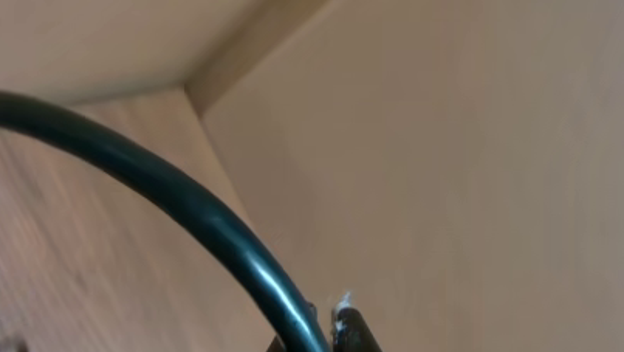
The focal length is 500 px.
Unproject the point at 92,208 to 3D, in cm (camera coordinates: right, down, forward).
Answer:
(-26.3, 3.9, 61.6)

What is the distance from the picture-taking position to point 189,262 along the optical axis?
0.67 m

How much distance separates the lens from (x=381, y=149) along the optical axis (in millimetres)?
602

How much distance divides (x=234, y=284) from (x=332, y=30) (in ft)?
1.19

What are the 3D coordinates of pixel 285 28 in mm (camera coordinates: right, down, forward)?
(-34, -193, 653)

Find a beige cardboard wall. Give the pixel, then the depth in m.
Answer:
(536, 106), 0.482 m

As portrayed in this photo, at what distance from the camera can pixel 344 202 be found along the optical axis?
656mm

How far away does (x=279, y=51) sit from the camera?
66.3 cm

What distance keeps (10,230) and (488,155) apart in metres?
0.51

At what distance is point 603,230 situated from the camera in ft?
1.55

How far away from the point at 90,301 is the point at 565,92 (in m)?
0.54

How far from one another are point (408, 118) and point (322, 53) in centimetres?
13.8

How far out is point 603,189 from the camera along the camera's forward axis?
463 millimetres

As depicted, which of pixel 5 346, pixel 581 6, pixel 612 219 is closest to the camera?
pixel 581 6

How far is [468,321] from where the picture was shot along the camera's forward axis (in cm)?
58.9

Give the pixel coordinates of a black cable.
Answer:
[147, 176]

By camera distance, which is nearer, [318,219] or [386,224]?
[386,224]

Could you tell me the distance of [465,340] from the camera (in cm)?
59.7
